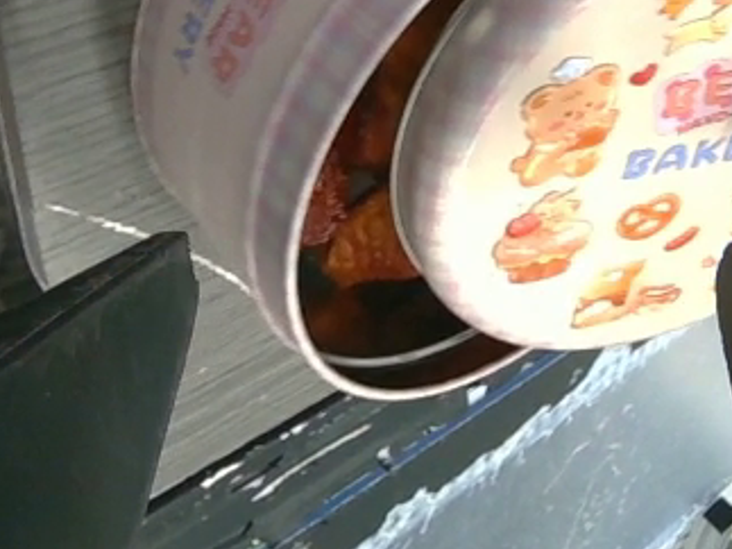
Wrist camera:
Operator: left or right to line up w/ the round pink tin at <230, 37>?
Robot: Easy: left.
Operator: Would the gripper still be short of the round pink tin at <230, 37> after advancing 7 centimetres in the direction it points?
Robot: No
